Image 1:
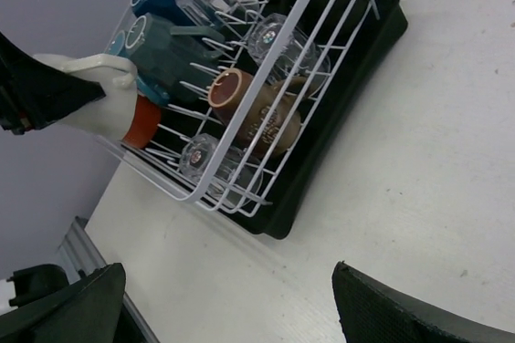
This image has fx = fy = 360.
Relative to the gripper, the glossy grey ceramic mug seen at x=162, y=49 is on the left.
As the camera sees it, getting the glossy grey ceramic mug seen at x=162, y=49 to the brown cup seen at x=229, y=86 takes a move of 8.5 centimeters right, 9.4 centimeters down and 12.7 centimeters back.
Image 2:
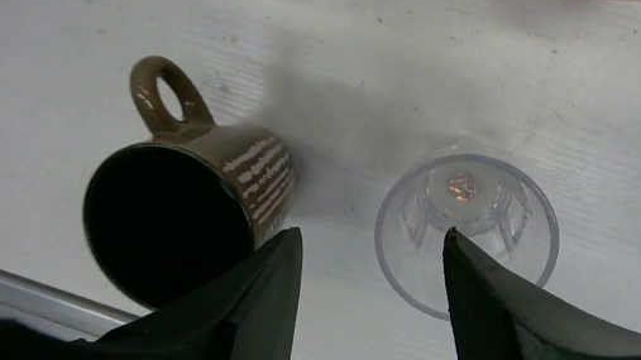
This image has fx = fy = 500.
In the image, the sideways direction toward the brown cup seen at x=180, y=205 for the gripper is left.
